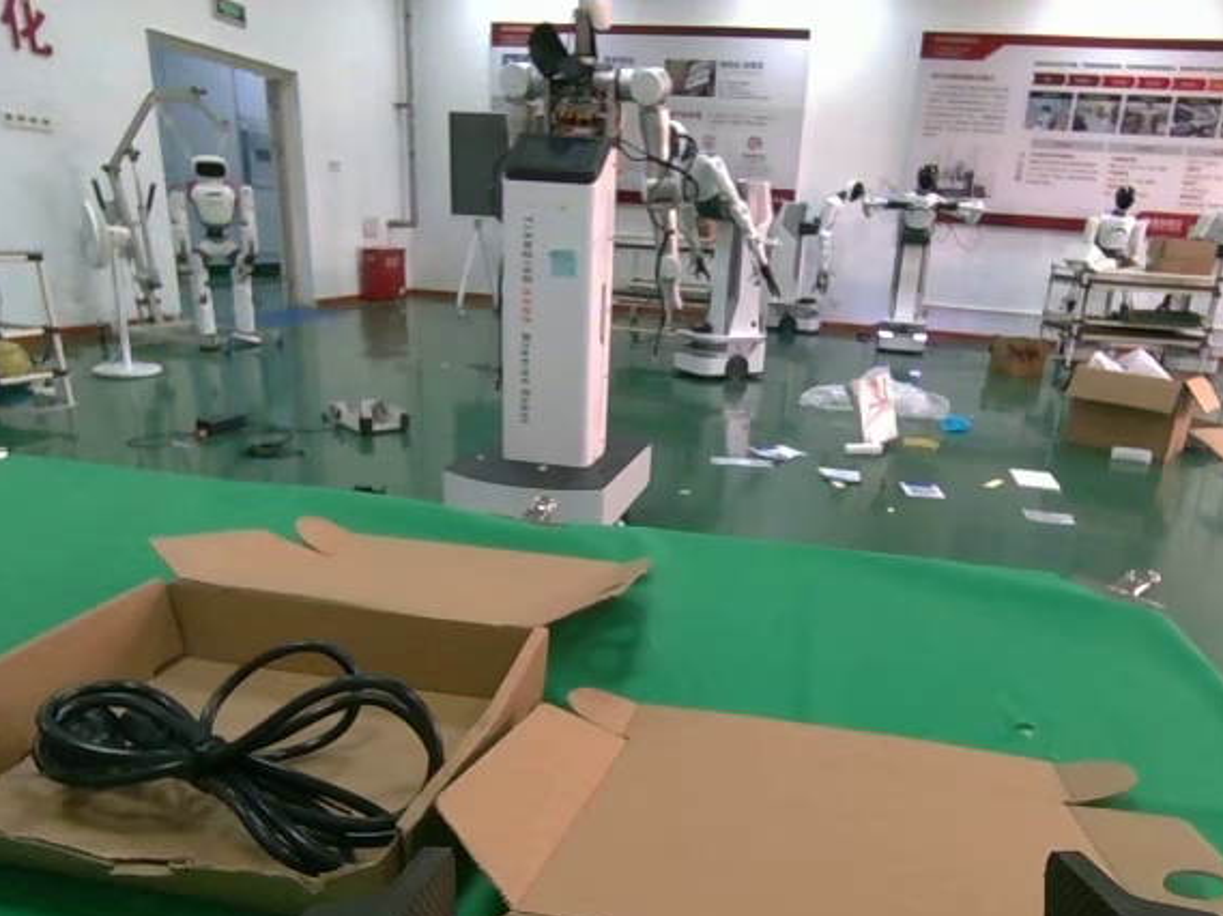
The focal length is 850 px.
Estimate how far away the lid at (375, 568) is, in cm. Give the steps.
Real size ≈ 30.8 cm
Edges: (153, 540), (605, 597)
Size in pixels = √((605 - 153)² + (597 - 540)²) = 456 px
Depth = focal length × real size / size in pixels = 850 × 30.8 / 456 = 57.4 cm
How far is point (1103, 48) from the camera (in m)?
5.73
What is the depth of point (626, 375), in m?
5.36
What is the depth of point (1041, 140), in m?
5.95
